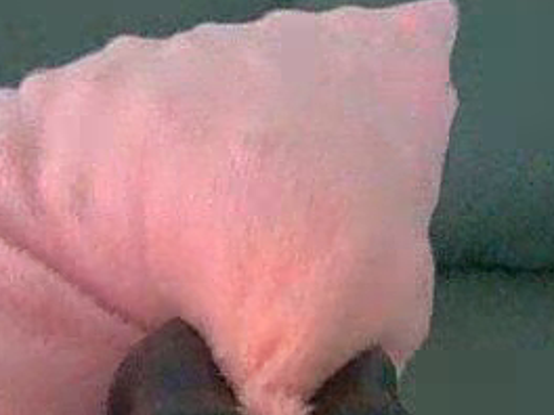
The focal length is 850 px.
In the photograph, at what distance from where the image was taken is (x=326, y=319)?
0.082 meters

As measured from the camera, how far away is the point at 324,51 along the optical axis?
133 mm

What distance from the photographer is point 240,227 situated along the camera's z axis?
0.088m

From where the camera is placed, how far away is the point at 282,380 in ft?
0.258

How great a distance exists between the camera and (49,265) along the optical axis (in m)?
0.105

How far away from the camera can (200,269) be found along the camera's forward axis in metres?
0.091

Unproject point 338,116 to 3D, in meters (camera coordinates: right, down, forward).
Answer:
(0.007, -0.011, 0.109)

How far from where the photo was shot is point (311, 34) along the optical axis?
139 millimetres

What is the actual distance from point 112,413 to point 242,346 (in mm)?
15

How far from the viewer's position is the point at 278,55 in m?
0.127

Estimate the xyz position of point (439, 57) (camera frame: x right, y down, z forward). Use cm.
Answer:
(2.7, -2.5, 15.2)

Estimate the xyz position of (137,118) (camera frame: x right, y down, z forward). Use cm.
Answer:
(-1.9, -1.2, 11.3)

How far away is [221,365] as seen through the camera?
0.274ft
